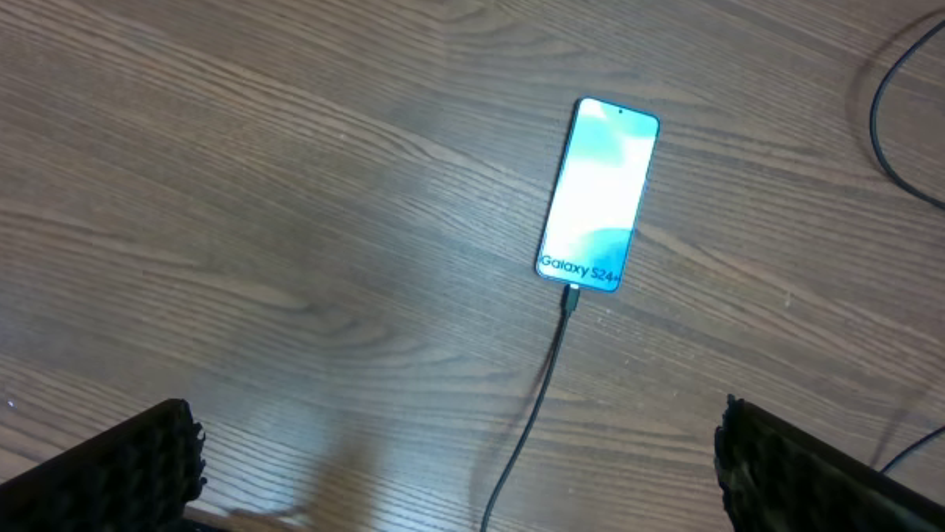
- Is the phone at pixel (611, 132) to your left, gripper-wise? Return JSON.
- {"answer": false}
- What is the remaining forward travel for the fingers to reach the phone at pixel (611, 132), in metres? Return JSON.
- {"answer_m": 0.362}
